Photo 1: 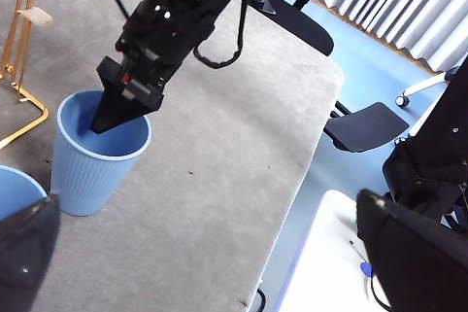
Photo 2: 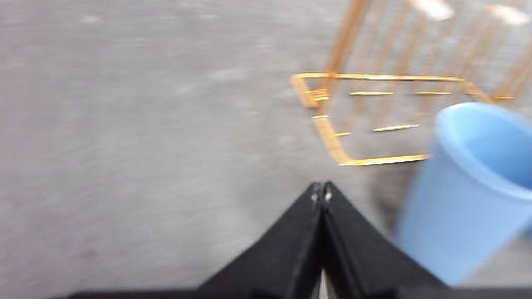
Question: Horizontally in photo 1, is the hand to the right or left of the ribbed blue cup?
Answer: Right

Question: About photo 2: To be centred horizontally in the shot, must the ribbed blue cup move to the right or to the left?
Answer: Left

